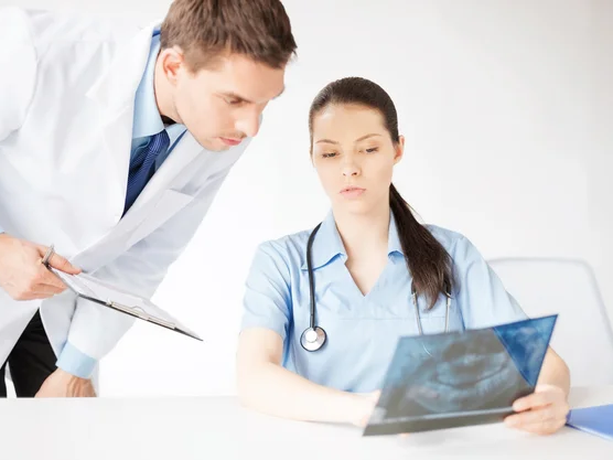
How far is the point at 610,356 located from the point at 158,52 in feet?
3.48

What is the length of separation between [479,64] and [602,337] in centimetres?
207

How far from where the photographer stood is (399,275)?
1467 millimetres

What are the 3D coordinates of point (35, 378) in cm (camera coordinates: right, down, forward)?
(-57, 31, 166)

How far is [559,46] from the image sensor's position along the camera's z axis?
352 cm

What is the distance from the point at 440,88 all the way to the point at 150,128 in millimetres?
2166

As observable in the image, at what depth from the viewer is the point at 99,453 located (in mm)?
928

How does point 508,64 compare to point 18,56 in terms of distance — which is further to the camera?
point 508,64

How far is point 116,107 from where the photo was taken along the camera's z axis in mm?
1402

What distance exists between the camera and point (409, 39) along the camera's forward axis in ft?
11.1

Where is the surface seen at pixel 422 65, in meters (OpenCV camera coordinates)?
(0.50, -0.71, 3.37)

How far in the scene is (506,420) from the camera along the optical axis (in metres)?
1.00

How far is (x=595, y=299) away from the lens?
62.8 inches

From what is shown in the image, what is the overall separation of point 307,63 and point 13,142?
2049 mm

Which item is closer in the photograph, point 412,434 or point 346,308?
point 412,434

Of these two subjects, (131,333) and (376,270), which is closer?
(376,270)

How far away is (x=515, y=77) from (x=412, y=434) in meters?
2.73

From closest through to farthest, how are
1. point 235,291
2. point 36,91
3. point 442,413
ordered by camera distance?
point 442,413 → point 36,91 → point 235,291

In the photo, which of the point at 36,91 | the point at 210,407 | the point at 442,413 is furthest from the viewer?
the point at 36,91

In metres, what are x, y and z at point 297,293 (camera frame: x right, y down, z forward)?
(-0.02, 0.12, 1.43)

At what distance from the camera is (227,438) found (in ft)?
3.28

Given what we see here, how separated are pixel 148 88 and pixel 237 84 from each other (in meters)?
0.27

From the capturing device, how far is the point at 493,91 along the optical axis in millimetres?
3425
